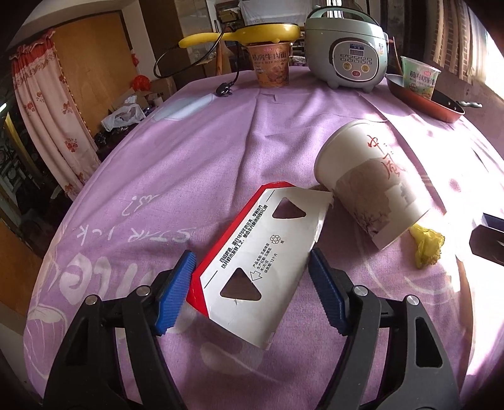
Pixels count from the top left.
Query: Can you tell whether the flattened red-and-white carton at (261, 252) is farther from the camera or closer to it than the black plug?
Result: closer
Query: Horizontal position check: is the white paper cup at (369, 183) right or left of the yellow pan at (252, 35) in the image?
Result: right
Query: In the wrist camera image, does the white paper cup at (369, 183) need to be moved right or left to be at the black plug?
Result: left
Query: which direction does the flattened red-and-white carton at (261, 252) need to be dragged to reach the green rice cooker, right or left?
Result: right
Query: Taking the instant noodle cup at (272, 65) as reference, does the white paper cup at (369, 183) lie to the right or left of it in the picture?
Result: right
Query: Assuming the flattened red-and-white carton at (261, 252) stays put, should the instant noodle cup at (272, 65) be carried down or up in the picture to reach it?
Result: down
Query: Image-space vertical direction needed to move the white paper cup at (369, 183) onto the black plug: up or down?
Result: up
Query: Is the width of the flattened red-and-white carton at (261, 252) smaller than 2.8 centimetres? True or false?
Result: false
